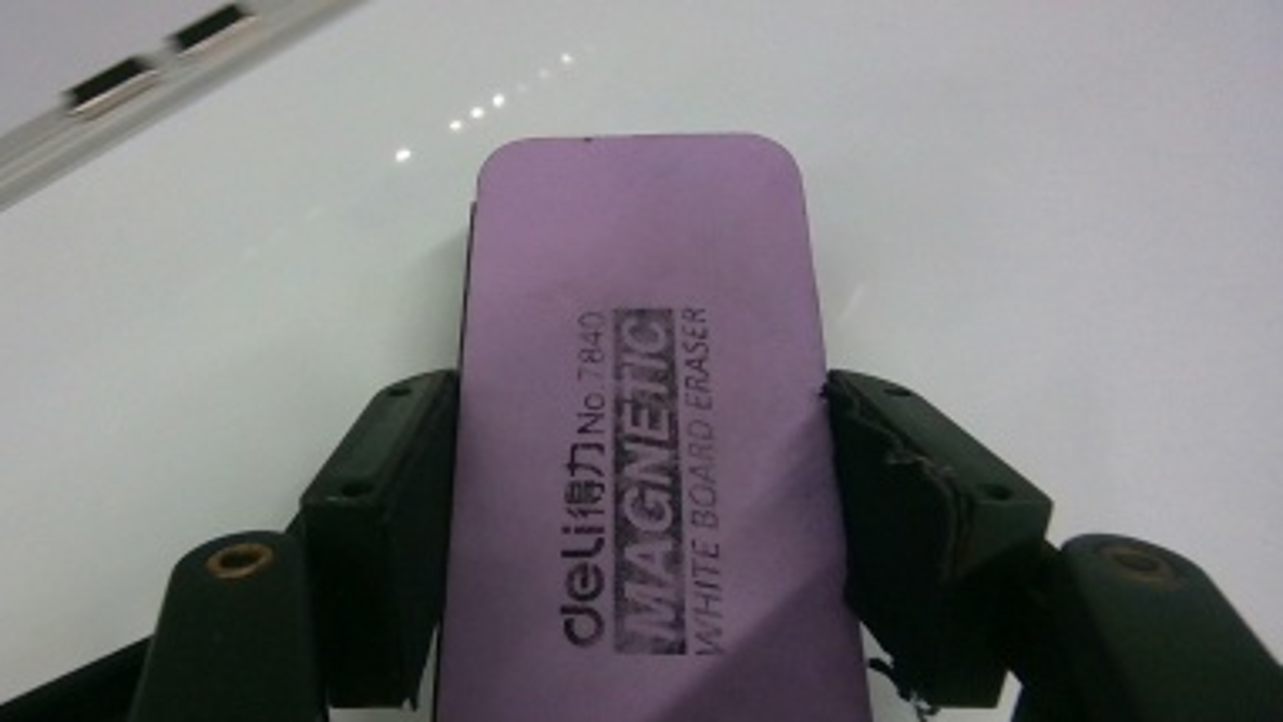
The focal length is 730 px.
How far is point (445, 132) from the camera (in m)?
0.153
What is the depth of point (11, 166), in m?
0.154
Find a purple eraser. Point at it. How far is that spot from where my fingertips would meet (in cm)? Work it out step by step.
Where the fingertips would meet: pixel (633, 452), depth ≈ 11.4 cm
Purple eraser: pixel (653, 680), depth ≈ 7.7 cm
Ahead = object depth - fingertip depth = 7.7 - 11.4 = -3.7 cm
Right of the fingertips ≈ -0.1 cm
Down from the fingertips ≈ 2.2 cm
Straight-line distance = √(ahead² + right² + down²) = √((-3.7)² + (-0.1)² + 2.2²) = 4.3 cm
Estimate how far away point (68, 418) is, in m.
0.133
